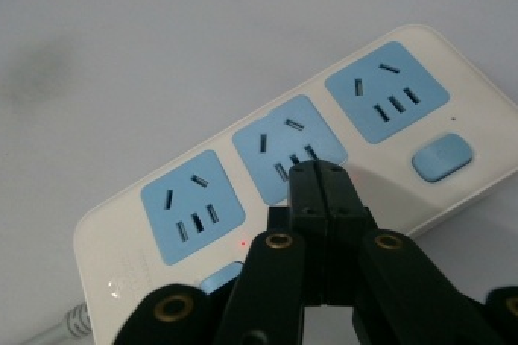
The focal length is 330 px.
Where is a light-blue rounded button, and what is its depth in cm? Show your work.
Position in the image: (442, 157)
Edges: (416, 172), (466, 143)
Size in the image = √((466 − 416)² + (172 − 143)²) = 58 px
Physical size ≈ 1.9 cm
Depth = focal length × physical size / size in the image = 330 × 1.9 / 58 = 10.8 cm
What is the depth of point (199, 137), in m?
0.167
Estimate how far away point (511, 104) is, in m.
0.110
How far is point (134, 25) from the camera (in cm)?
21.0
